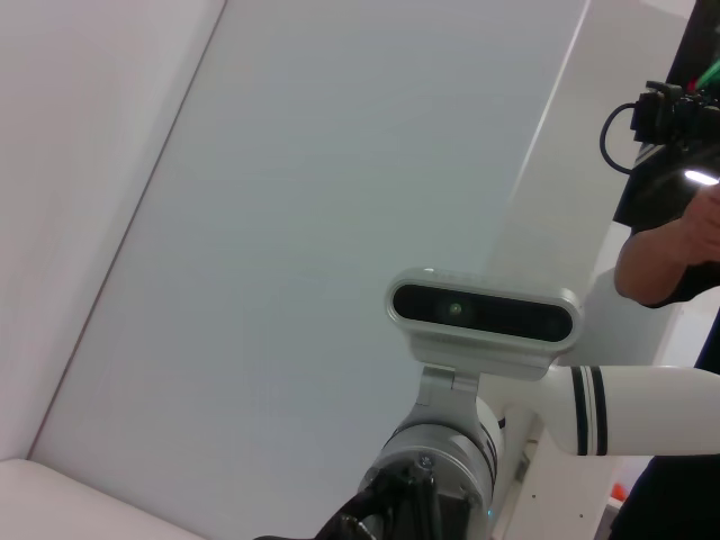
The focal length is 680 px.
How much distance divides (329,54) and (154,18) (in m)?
0.186

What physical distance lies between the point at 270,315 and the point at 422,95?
0.949 ft

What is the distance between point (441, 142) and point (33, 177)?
0.398m

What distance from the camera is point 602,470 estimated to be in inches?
68.73

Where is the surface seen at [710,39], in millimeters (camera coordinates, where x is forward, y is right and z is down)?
(2729, 1412, -923)

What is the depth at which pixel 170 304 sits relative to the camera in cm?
75.6

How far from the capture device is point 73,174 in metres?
0.642

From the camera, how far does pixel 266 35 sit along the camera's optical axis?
2.530 feet

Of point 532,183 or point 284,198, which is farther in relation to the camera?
point 532,183

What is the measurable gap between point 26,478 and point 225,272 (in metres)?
0.287

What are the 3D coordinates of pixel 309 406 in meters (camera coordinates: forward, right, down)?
(0.733, -0.046, 0.143)

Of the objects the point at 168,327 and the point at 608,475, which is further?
the point at 608,475

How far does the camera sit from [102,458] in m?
0.747

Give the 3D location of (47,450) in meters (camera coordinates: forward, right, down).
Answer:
(0.751, -0.331, 0.193)

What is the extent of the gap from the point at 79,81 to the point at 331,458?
44.4 cm

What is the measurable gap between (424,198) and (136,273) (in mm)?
328

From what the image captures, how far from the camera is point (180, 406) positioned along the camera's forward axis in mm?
746

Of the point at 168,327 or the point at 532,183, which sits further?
the point at 532,183

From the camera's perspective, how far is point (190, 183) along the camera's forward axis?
0.766 m

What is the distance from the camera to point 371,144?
74.2 centimetres

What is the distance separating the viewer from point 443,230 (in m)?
0.726
